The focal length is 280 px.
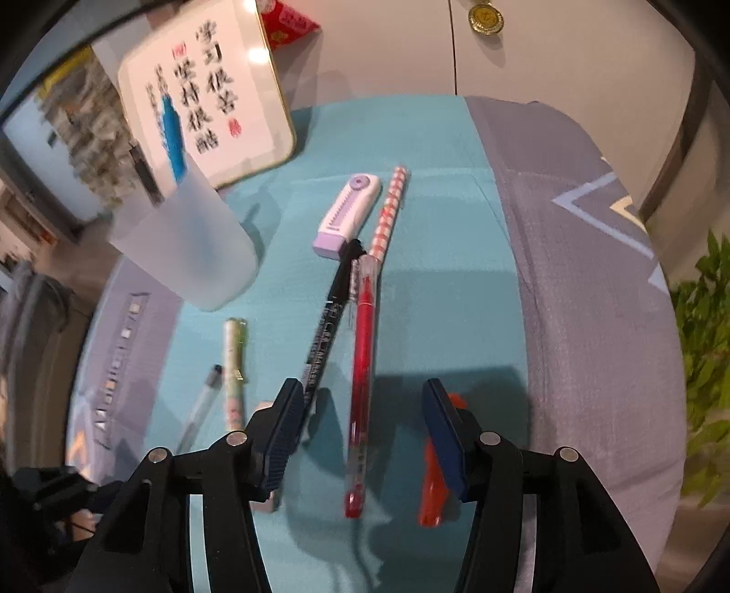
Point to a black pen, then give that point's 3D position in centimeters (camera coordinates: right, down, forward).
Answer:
[326, 324], at (-2.0, 0.7, 16.0)

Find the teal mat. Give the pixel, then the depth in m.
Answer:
[447,283], 0.163 m

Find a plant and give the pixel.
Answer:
(703, 319)

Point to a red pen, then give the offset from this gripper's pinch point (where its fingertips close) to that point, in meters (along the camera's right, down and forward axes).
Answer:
[362, 346], offset (-0.001, -0.018, 0.019)

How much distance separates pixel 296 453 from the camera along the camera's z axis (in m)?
0.136

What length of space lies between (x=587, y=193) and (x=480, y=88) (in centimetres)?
36.6

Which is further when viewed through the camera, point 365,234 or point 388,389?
point 365,234

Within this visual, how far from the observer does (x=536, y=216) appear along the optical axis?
171 mm

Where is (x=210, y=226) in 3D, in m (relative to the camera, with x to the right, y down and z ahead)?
(-0.090, -0.051, 0.144)

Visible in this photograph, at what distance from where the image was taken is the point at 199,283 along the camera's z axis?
16.3 centimetres

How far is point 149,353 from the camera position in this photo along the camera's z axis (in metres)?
0.186

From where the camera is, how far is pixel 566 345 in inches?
5.16

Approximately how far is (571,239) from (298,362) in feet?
0.676

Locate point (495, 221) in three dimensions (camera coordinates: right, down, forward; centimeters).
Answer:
(9.4, -6.4, 17.5)

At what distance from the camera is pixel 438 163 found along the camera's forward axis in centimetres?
21.1

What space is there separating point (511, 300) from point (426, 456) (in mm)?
100

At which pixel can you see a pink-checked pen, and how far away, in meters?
[390, 214], 0.184 meters

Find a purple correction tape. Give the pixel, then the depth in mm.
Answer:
[348,214], 183 mm

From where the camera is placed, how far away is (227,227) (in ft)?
0.527

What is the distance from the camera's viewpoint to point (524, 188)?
18.3cm

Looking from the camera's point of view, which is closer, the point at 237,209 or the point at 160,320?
the point at 160,320

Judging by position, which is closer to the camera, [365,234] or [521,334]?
[521,334]

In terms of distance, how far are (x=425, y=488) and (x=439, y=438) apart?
0.045m
